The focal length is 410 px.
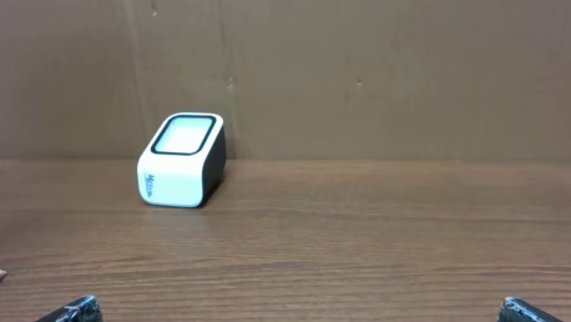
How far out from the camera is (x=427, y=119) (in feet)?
1.974

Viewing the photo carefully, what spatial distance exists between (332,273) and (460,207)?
0.204 metres

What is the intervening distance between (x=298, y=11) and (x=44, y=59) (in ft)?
1.333

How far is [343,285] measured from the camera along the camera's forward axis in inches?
14.61

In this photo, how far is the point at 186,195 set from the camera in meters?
0.513

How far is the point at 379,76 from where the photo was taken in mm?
587

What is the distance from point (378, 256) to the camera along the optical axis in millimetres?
408

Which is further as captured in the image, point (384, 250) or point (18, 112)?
point (18, 112)

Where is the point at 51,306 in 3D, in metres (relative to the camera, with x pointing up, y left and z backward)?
(-0.132, 0.212, -0.368)

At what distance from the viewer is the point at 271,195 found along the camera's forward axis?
541 millimetres

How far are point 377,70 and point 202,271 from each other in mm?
370

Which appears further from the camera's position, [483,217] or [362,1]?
[362,1]

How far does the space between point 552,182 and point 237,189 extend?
1.414 ft

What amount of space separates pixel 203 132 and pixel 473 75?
0.386m

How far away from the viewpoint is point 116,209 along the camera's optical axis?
53.0 centimetres

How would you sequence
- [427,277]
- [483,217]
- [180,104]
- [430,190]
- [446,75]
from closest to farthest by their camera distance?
[427,277]
[483,217]
[430,190]
[446,75]
[180,104]

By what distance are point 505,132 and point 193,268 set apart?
1.591 feet

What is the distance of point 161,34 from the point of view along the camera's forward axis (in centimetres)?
60.4

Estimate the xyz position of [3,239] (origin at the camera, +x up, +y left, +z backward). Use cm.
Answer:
(-9.2, 33.1, -47.8)

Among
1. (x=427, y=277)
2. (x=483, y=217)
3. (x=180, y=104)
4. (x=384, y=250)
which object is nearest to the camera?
(x=427, y=277)

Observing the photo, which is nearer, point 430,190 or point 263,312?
point 263,312

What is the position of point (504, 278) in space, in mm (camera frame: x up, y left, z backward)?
(-110, -204, -366)

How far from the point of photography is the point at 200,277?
0.393 metres
